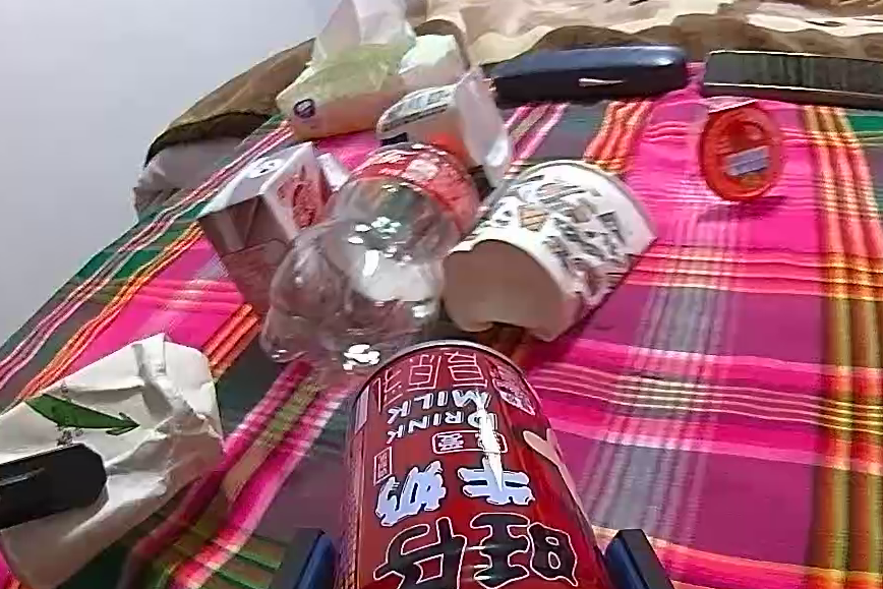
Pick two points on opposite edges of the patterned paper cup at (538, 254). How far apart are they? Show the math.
Real span ≈ 5.5 cm
Edges: (482, 208), (599, 305)
Span in pixels = √((599 - 482)² + (305 - 208)²) = 152 px
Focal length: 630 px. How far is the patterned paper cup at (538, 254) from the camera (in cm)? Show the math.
Distance from the camera = focal length · real span / span in pixels = 630 · 5.5 / 152 = 22.8 cm
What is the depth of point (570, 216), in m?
0.225
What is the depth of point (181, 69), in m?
1.429
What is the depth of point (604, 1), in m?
0.896
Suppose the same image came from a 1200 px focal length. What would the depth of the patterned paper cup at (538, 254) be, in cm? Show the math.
Distance from the camera = focal length · real span / span in pixels = 1200 · 5.5 / 152 = 43.4 cm
